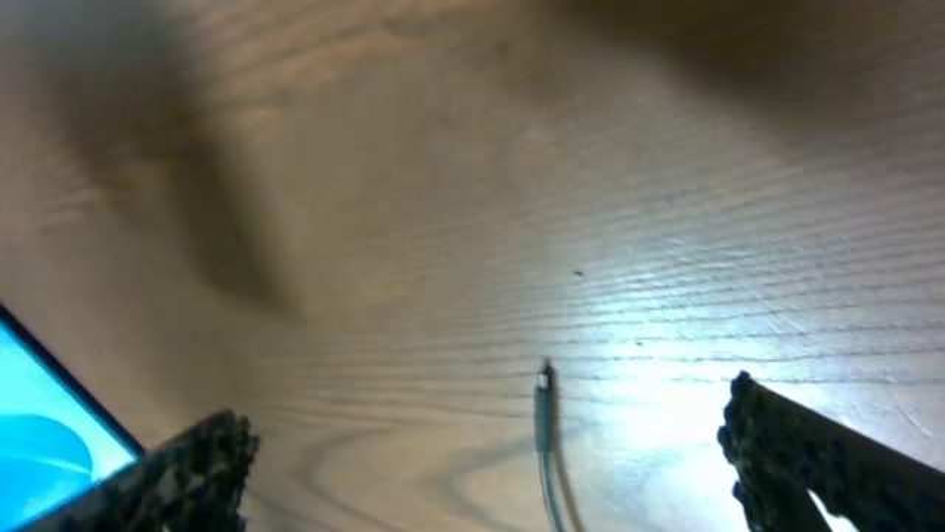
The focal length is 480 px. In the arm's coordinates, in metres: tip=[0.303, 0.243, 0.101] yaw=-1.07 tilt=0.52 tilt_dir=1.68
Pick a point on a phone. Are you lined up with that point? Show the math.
Phone: pixel (67, 444)
Where the gripper would land: (603, 293)
Error right in the image: about -0.175 m
Error up in the image: about -0.057 m
Image right, in the arm's axes = (cos(yaw), sin(yaw)) = (cos(-1.07), sin(-1.07)) = (0.480, -0.877)
Image up, in the arm's axes = (-sin(yaw), cos(yaw)) = (0.877, 0.480)
Move = error right * image right + error up * image up = -0.175 * (0.480, -0.877) + (-0.057) * (0.877, 0.480) = (-0.134, 0.126) m
Target = tip + move = (0.303, 0.243) + (-0.134, 0.126) = (0.169, 0.369) m
Length of the move = sqrt((-0.134)^2 + 0.126^2) = 0.184 m
Lined up (within 0.02 m)? 0.184 >= 0.02, so no
